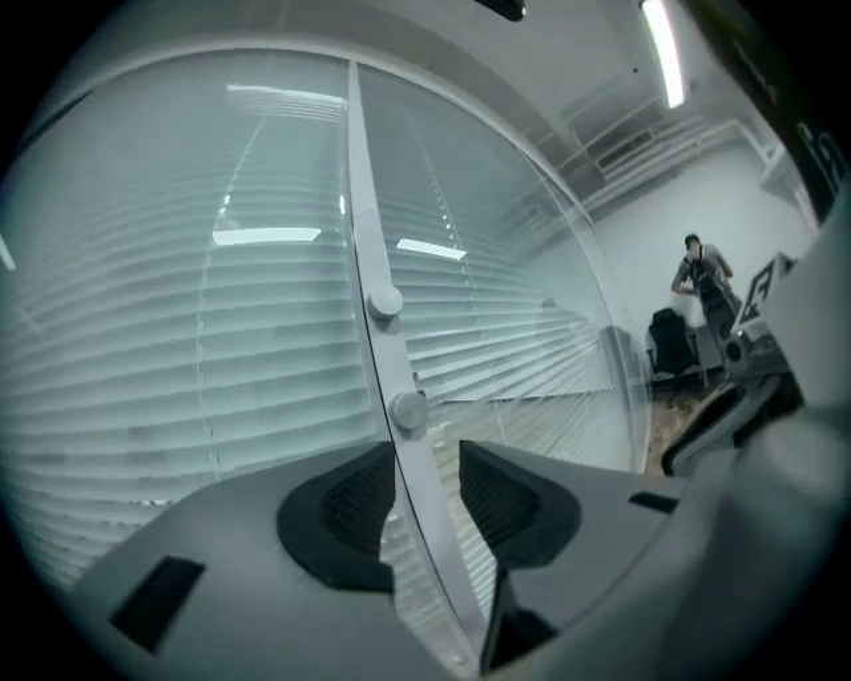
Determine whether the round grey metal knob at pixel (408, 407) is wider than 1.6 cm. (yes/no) yes
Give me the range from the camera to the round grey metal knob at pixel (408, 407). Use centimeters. approximately 15.4 cm
